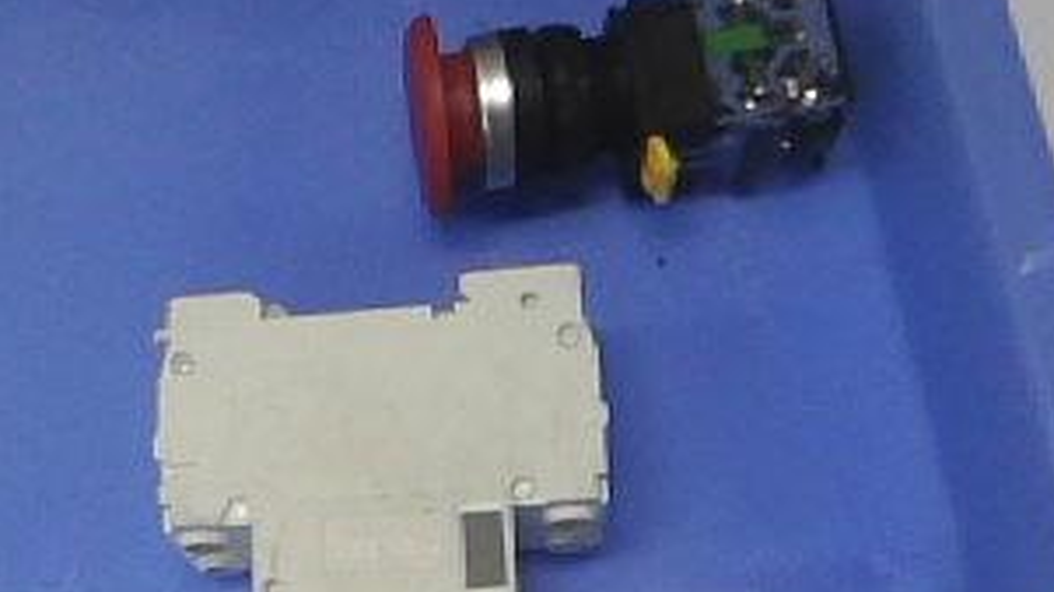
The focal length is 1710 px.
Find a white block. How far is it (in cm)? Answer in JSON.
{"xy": [386, 474], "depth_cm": 28.9}
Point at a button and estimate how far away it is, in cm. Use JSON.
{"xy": [614, 89], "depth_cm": 31.2}
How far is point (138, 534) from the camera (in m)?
0.328
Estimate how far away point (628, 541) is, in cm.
31.5
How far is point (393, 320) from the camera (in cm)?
29.6
